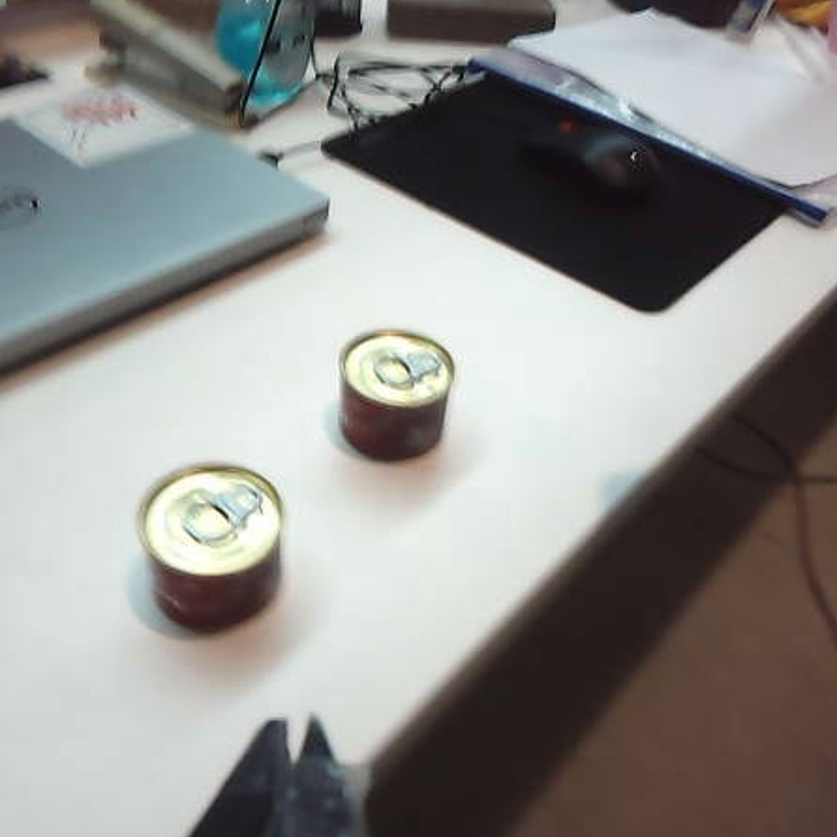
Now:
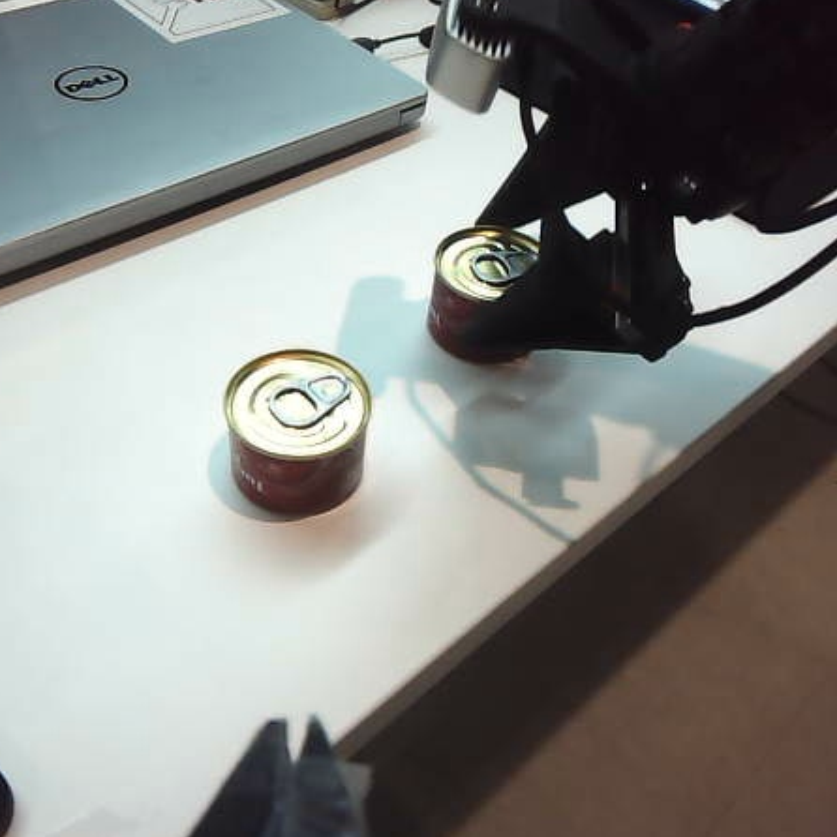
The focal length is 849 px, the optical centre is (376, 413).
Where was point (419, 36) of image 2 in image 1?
[320, 146]
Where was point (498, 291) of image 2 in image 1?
[401, 392]
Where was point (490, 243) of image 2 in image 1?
[391, 345]
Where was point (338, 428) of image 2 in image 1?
[252, 540]
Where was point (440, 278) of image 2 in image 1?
[346, 383]
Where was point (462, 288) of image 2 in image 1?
[367, 391]
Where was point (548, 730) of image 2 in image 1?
[510, 815]
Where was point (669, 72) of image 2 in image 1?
moved
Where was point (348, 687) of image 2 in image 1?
hidden
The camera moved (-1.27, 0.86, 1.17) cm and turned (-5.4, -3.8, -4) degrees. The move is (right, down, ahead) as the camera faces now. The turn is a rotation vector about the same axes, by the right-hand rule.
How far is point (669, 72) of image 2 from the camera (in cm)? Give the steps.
In image 1: it moved, so can't triangulate
Depth by eye ≈ 28.4 cm
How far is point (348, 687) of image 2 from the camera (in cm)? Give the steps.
In image 1: hidden, so can't triangulate
Depth by eye ≈ 27.7 cm
